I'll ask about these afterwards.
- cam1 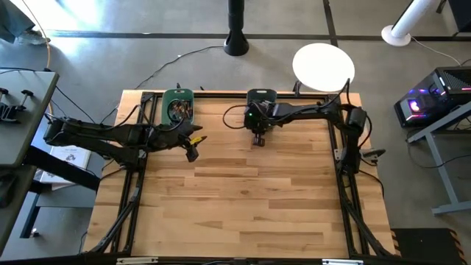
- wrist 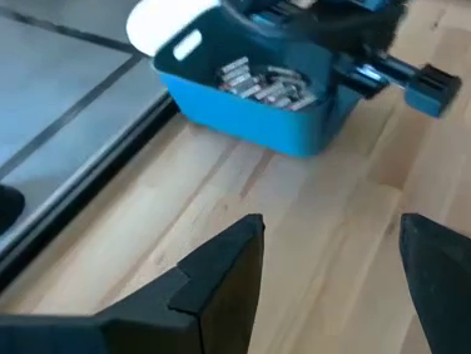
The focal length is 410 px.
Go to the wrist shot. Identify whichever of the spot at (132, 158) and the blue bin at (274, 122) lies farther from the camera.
the spot at (132, 158)
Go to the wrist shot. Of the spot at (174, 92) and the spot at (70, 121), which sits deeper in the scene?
the spot at (70, 121)
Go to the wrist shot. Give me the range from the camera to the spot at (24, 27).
2.72m
